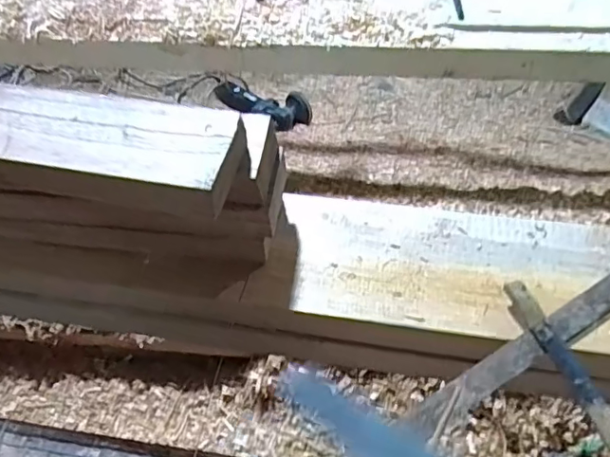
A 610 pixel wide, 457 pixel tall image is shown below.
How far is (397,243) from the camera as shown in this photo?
0.434 metres

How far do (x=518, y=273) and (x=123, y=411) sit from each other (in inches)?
23.22

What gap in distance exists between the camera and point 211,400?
0.744 meters

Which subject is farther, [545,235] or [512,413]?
[512,413]

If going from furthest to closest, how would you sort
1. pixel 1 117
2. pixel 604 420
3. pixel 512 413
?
pixel 512 413, pixel 1 117, pixel 604 420

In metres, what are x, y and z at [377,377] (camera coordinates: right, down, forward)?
(0.093, 0.194, 0.693)

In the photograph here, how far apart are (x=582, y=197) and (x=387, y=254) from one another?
47.5cm

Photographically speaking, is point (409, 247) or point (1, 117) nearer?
point (1, 117)

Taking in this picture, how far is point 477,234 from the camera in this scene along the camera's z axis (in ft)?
1.433

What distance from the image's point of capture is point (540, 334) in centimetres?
36.7

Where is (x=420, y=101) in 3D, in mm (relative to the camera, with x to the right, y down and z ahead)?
(317, -347, 1469)

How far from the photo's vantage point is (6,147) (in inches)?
13.76

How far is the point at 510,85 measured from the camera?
4.973 ft

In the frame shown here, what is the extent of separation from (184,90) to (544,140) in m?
1.008

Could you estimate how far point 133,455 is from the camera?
1.184 ft

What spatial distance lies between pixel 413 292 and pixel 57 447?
278mm

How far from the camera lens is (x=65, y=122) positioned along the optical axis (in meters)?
0.361

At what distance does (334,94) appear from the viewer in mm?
1539

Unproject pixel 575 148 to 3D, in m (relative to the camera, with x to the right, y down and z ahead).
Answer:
(0.668, -0.198, 1.337)

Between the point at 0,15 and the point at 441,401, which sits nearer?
the point at 441,401

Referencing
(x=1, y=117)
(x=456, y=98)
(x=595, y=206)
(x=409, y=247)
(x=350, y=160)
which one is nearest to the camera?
(x=1, y=117)

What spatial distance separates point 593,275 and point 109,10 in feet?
2.294

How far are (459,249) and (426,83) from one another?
120.0 centimetres
